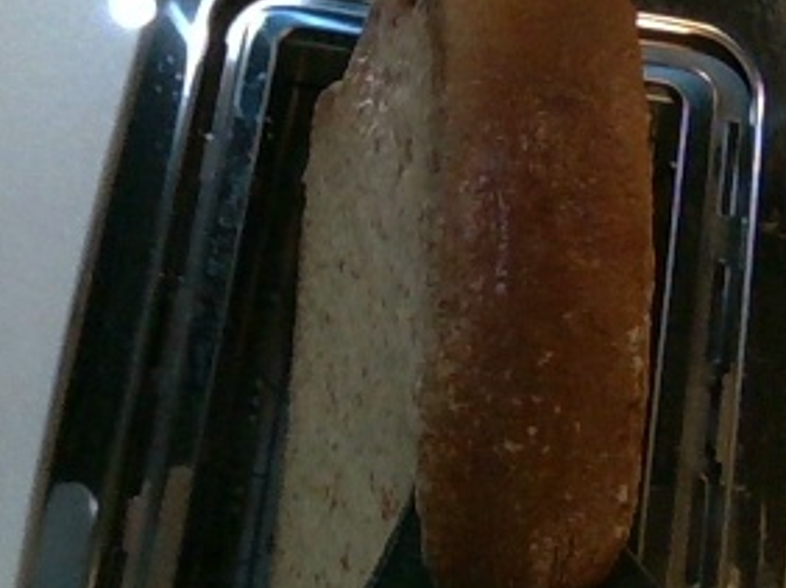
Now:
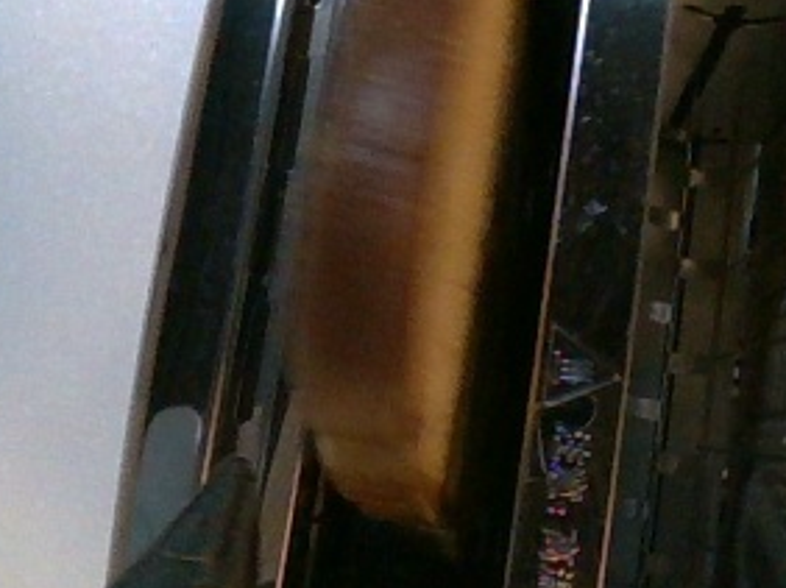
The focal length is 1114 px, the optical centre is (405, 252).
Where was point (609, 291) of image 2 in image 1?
hidden
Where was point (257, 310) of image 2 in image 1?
[148, 399]
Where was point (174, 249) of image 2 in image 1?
[76, 344]
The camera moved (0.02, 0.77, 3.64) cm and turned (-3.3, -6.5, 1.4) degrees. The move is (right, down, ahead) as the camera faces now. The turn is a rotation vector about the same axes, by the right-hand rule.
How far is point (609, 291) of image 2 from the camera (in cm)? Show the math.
Match in image 1: hidden, so can't triangulate
Estimated depth ≈ 18.8 cm
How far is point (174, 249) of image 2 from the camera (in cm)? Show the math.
Match in image 1: (76, 344)
Lens distortion: small
With the camera's turn undone = (76, 344) rotated by (3.3, 6.5, -1.4) degrees = (212, 284)
Parallax in x = 212 - 174 = 38 px
Pixels from centre = 212 - 405 = -193 px
Depth = (focal length · move right - pixels from centre · move ahead) / parallax = (1114 · 0.02 - (-193) · 3.64) / 38 = (22.28 - (-702.52)) / 38 = 724.8 / 38 = 19.1 cm
